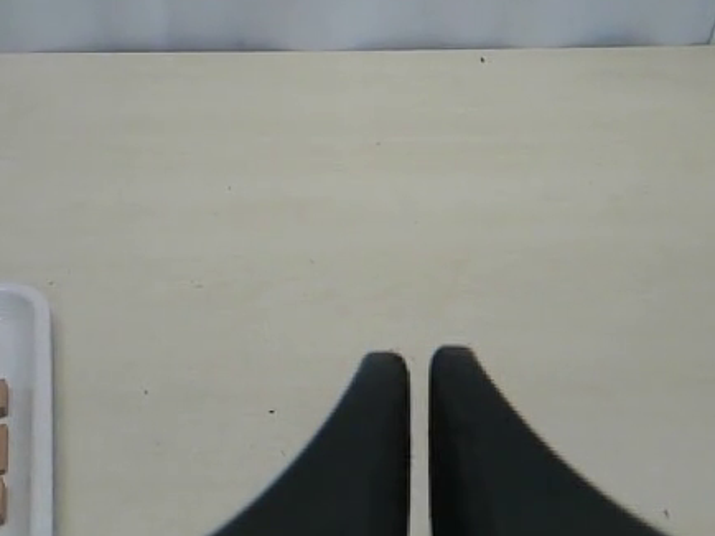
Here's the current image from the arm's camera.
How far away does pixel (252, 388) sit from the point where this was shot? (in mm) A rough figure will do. Maybe 377 millimetres.
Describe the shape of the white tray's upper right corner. Rounded
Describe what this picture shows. A mostly bare, pale tabletop with small dark specks is seen past two dark gripper fingers, with part of a white tray holding brown pieces at the left edge.
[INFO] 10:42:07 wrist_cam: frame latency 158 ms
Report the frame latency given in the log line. 158 ms
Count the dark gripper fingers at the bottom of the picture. There are two dark gripper fingers.
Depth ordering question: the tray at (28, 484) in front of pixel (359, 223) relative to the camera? yes
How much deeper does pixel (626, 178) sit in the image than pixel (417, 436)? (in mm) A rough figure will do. It's 166 millimetres farther away.
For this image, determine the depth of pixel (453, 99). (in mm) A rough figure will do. Around 612 millimetres.
